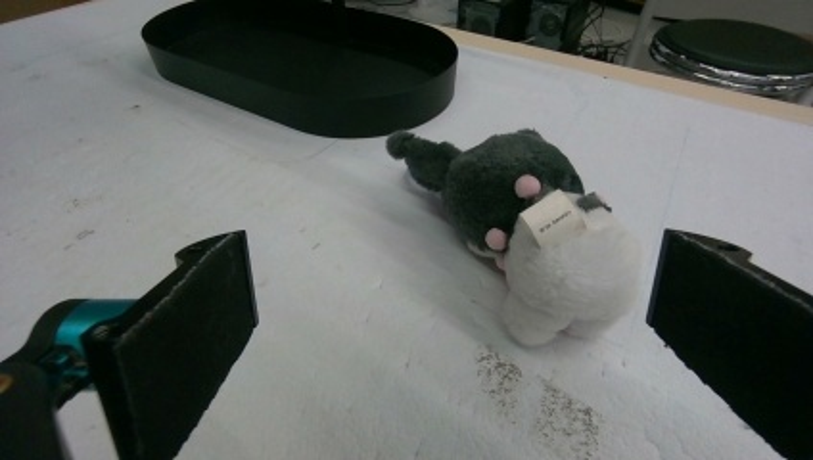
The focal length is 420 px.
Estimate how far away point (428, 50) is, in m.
0.362
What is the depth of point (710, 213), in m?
0.229
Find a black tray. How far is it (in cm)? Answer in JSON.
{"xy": [340, 71], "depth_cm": 36.1}
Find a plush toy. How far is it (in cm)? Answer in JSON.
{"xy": [572, 273], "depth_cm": 14.1}
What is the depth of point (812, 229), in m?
0.221
